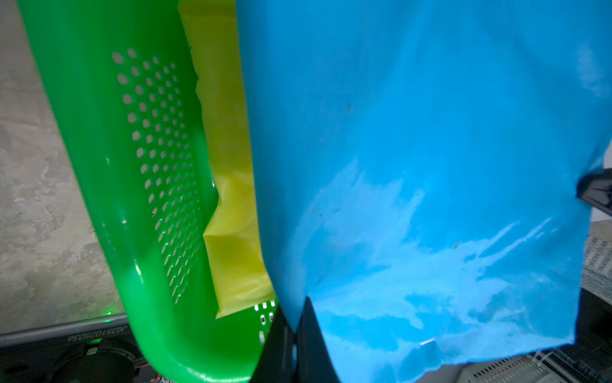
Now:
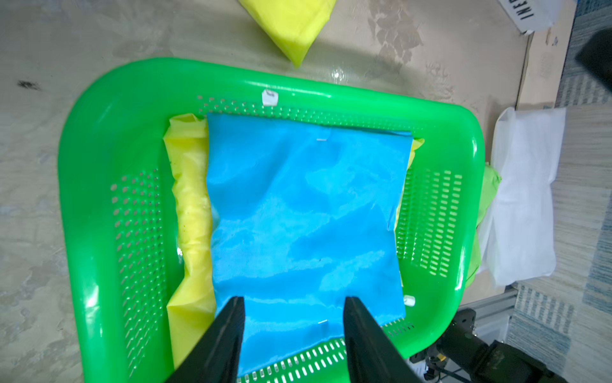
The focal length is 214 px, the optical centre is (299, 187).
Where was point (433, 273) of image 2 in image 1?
hidden
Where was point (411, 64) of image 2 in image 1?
out of view
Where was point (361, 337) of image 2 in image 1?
on the gripper
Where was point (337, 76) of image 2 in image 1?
out of view
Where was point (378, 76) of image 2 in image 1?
out of view
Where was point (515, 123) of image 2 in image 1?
out of view
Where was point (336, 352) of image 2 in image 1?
hidden
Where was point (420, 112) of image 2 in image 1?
out of view
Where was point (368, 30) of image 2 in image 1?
out of view
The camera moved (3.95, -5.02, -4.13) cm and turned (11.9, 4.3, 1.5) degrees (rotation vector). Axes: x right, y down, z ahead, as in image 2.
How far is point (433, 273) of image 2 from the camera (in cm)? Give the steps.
Same point in image 1: hidden, so can't triangulate
Depth ~ 28.5 cm
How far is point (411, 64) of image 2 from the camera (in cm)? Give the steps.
Same point in image 1: out of view, so can't triangulate
Depth ~ 30.7 cm
